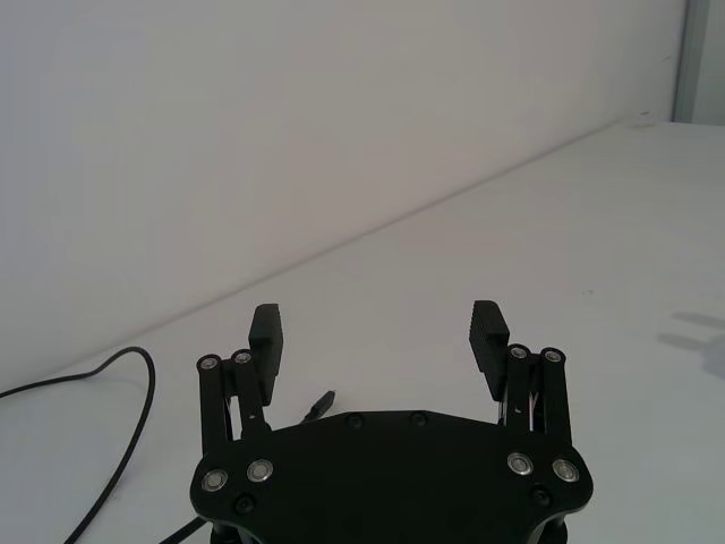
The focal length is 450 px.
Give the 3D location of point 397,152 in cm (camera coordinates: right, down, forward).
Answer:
(4.5, -15.3, 56.0)

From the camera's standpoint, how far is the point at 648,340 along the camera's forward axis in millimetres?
355

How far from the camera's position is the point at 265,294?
19.13 inches

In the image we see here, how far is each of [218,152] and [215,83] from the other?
63 millimetres

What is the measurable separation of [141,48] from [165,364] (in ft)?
0.90

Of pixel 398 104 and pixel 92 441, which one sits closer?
pixel 92 441

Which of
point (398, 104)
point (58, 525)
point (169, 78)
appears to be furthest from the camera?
point (398, 104)

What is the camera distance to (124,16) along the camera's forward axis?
0.36 m

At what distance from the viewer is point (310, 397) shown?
34.9cm

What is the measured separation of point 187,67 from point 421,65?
0.27m

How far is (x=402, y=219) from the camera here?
0.60 m

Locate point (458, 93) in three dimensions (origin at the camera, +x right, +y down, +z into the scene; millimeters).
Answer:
(127, -236, 581)

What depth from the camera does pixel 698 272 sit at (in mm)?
423

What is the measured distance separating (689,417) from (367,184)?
39.1 cm

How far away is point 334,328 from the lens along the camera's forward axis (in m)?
0.42

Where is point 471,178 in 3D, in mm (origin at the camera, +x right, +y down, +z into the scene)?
(162, -140, 652)

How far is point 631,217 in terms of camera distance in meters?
0.53

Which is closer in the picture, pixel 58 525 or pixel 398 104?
pixel 58 525

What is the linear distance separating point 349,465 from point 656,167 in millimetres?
723

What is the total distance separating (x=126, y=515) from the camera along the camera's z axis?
0.939ft

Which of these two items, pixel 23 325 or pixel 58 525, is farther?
pixel 23 325

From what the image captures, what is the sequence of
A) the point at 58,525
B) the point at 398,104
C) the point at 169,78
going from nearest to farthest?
the point at 58,525
the point at 169,78
the point at 398,104

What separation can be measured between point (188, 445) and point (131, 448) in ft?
0.14
